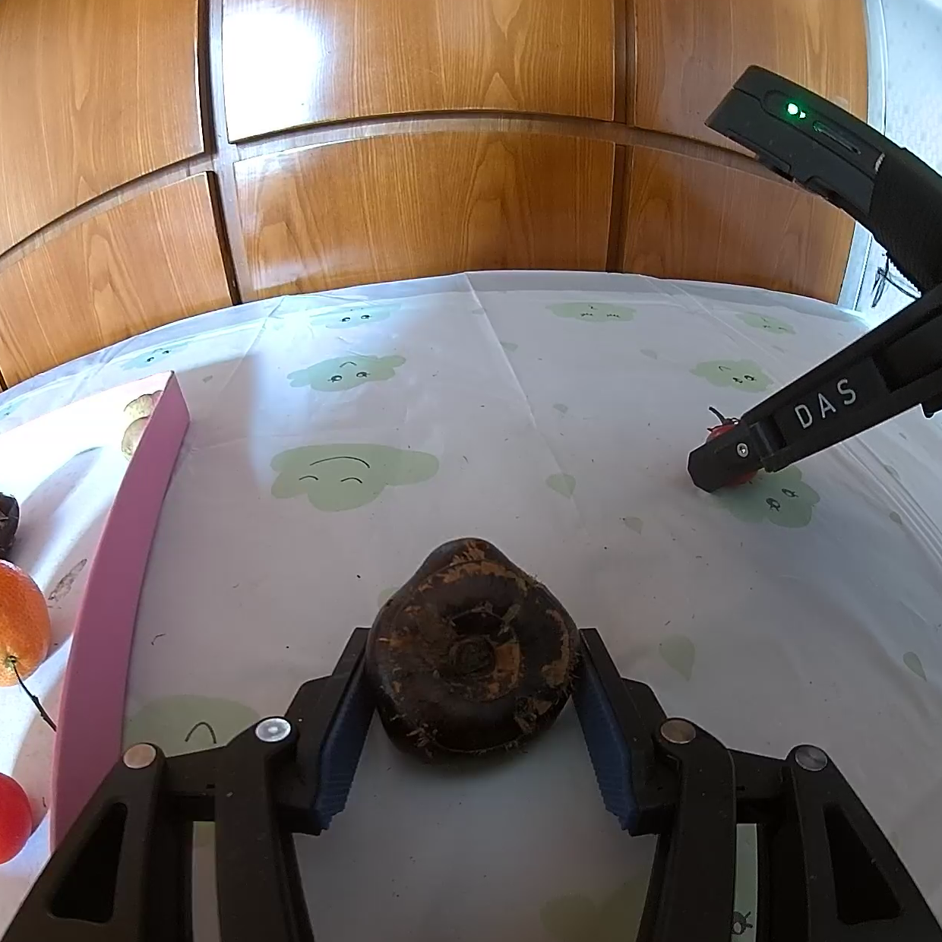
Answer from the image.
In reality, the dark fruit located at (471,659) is 4.4 centimeters wide.
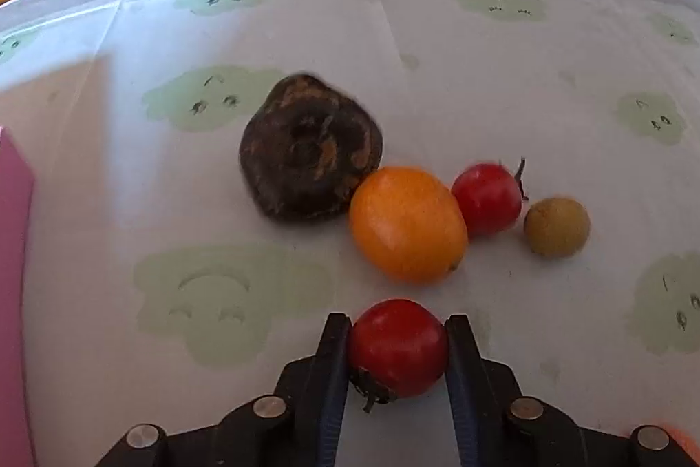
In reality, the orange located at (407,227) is 3.8 centimeters wide.
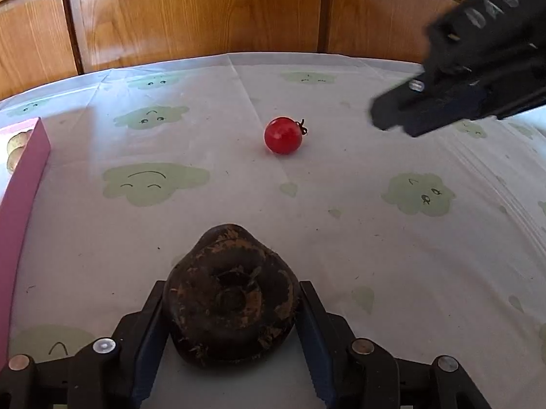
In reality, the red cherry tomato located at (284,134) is 2.6 centimeters wide.
